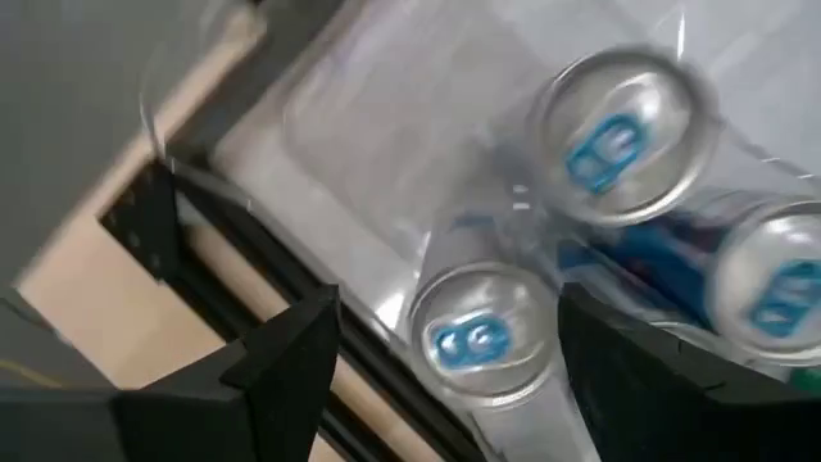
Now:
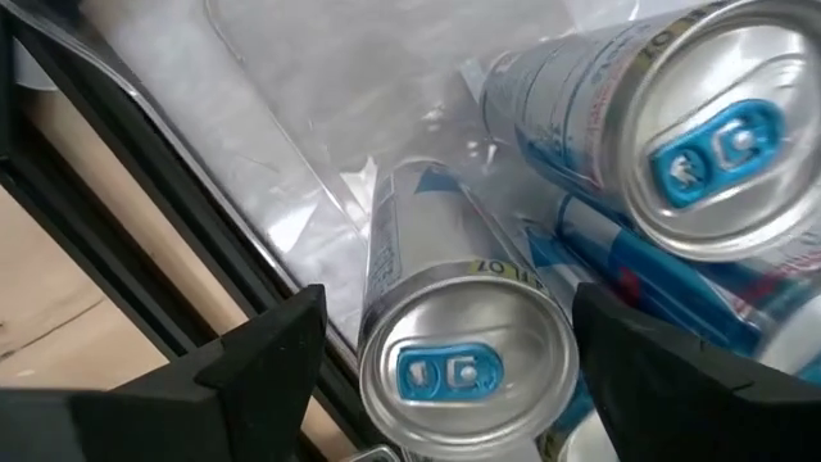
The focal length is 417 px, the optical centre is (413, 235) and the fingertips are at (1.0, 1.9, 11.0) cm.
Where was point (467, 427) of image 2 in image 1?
[499, 384]
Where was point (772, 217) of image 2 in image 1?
[675, 184]
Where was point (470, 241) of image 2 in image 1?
[478, 251]
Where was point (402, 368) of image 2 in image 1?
[437, 342]
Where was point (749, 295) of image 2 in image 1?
[703, 244]
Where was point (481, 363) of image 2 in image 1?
[493, 331]
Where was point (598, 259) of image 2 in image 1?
[613, 256]
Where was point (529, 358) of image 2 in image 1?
[530, 322]
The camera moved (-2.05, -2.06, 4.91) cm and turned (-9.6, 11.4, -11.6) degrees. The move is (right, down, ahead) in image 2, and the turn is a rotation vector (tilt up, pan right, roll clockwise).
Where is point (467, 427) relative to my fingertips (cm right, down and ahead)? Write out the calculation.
Match in image 1: (499, 384)
Lens distortion: small
Without the rotation = (499, 384) rotated by (9.6, -11.4, 11.6) degrees = (390, 313)
Parallax in y = 313 - 427 = -114 px
Pixels from centre = 313 - 235 = 78 px
Depth = (focal length · move down - pixels from centre · move ahead) / parallax = (417 · (-2.06) - 78 · 4.91) / (-114) = (-859.02 - 382.98) / (-114) = -1242 / (-114) = 10.9 cm
Right of the camera = (x - centre x) · depth / focal length = (467 - 413) · 10.9 / 417 = 1.4 cm
Down from the camera = (y - centre y) · depth / focal length = (427 - 235) · 10.9 / 417 = 5.0 cm
Offset = (right, down, depth) - fingertips = (1.4, 5.0, 10.9) - (1.0, 1.9, 11.0) = (0.4, 3.1, -0.1) cm
Between the fingers? no
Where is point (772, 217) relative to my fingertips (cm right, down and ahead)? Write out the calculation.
Match in image 1: (675, 184)
Lens distortion: small
Without the rotation = (675, 184) rotated by (9.6, -11.4, 11.6) degrees = (587, 163)
Parallax in x = 587 - 772 = -185 px
Pixels from centre = 587 - 413 = 174 px
Depth = (focal length · move right - pixels from centre · move ahead) / parallax = (417 · (-2.05) - 174 · 4.91) / (-185) = (-854.85 - 854.34) / (-185) = -1709.19 / (-185) = 9.2 cm
Right of the camera = (x - centre x) · depth / focal length = (772 - 413) · 9.2 / 417 = 7.9 cm
Down from the camera = (y - centre y) · depth / focal length = (217 - 235) · 9.2 / 417 = -0.4 cm
Offset = (right, down, depth) - fingertips = (7.9, -0.4, 9.2) - (1.0, 1.9, 11.0) = (6.9, -2.3, -1.8) cm
Between the fingers? no
